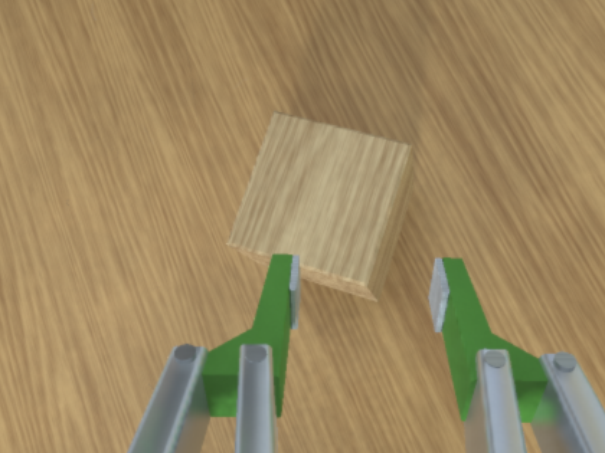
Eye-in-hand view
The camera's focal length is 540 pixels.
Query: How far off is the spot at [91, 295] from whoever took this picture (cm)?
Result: 26.7 centimeters
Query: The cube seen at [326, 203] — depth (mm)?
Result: 195 millimeters
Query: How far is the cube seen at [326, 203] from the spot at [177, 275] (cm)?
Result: 9.9 centimeters
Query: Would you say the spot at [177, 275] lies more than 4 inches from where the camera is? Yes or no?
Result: Yes
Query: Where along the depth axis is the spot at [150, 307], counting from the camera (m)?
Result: 0.259 meters
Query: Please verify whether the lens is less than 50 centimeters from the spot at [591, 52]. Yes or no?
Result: Yes
